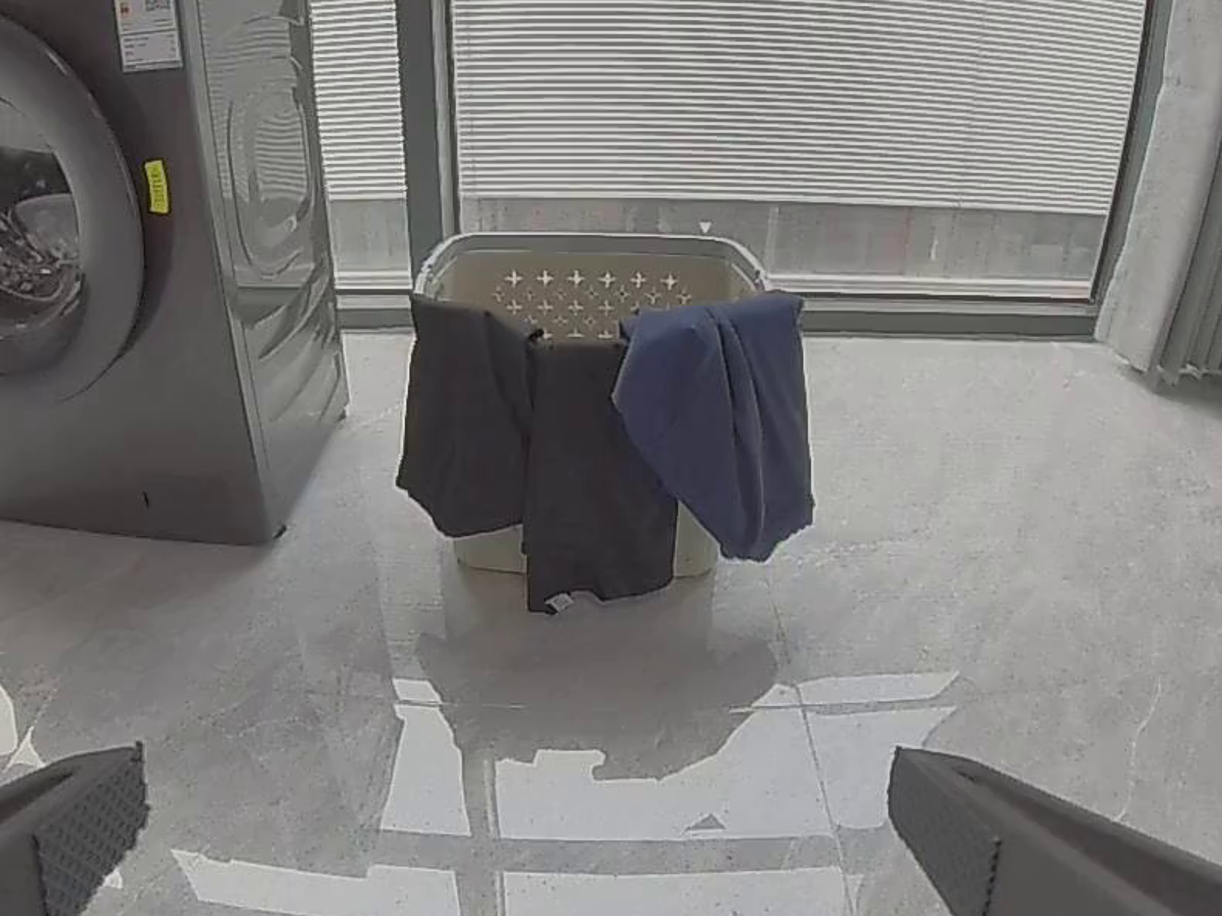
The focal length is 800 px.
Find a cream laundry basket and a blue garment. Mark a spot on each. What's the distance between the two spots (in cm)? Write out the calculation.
Cream laundry basket: pixel (570, 272), depth ~ 102.6 cm
Blue garment: pixel (722, 417), depth ~ 75.3 cm
Gap across the image ~ 20.5 cm
Depth gap = 102.6 - 75.3 = 27.3 cm
Total distance = sqrt(gap across the image**2 + depth gap**2) = sqrt(20.5**2 + 27.3**2) = 34.1 cm
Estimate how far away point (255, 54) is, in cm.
88.4
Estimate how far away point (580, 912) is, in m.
0.572
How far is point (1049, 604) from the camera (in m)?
0.841
